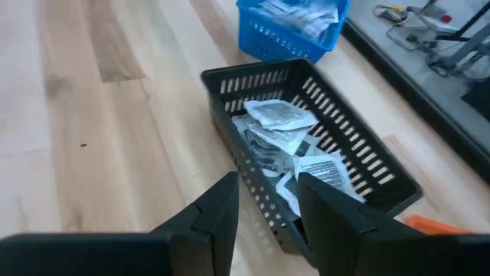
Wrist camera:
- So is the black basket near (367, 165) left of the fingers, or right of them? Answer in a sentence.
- To grasp the black basket near (367, 165), the jaws have to slide right.
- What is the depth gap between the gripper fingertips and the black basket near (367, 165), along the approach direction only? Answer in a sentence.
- The forward distance from the fingertips along the tool axis to the black basket near (367, 165) is 3.5 inches.
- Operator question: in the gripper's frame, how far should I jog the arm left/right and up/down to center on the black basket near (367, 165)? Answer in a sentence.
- Aligning the claw with the black basket near (367, 165) in the end effector's frame takes 3.6 inches right and 1.5 inches down.
